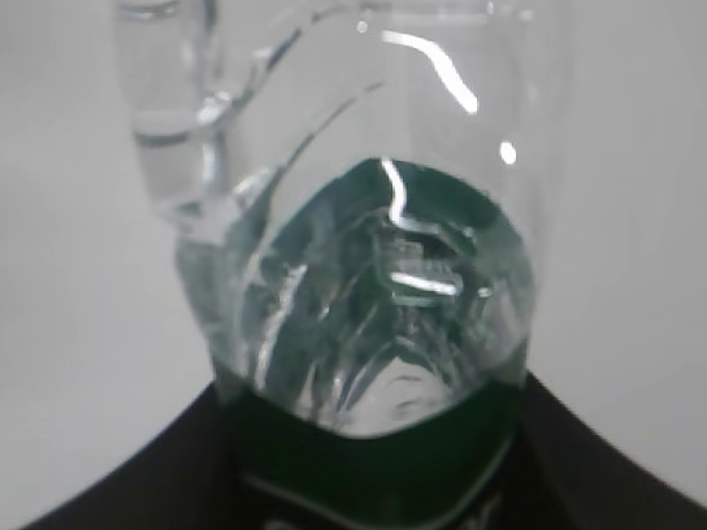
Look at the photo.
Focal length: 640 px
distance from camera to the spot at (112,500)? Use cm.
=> The spot at (112,500) sits about 7 cm away.
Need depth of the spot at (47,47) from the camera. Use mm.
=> Roughly 267 mm from the viewpoint.
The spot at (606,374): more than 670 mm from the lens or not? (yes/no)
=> No.
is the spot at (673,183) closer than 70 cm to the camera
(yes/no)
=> Yes.
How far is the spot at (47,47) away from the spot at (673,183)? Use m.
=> It's about 0.35 m.
